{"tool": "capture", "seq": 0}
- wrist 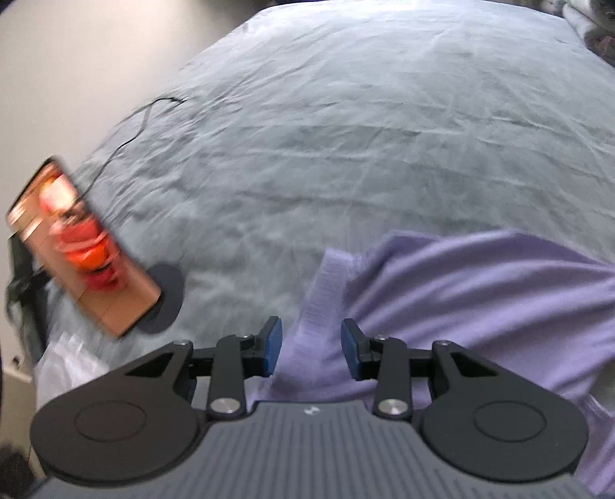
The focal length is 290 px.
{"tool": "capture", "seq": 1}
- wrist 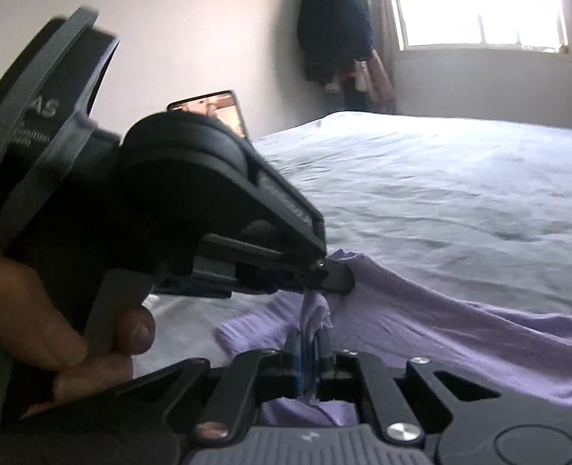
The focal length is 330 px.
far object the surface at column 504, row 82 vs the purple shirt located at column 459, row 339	the surface at column 504, row 82
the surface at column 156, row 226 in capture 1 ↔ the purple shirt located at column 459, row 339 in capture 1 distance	17 cm
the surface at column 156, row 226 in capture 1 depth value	12 cm
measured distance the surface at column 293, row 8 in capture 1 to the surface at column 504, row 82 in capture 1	169 cm
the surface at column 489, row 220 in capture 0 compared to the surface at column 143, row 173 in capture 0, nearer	the surface at column 489, row 220 in capture 0
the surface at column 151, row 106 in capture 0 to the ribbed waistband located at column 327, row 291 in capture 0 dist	83 cm
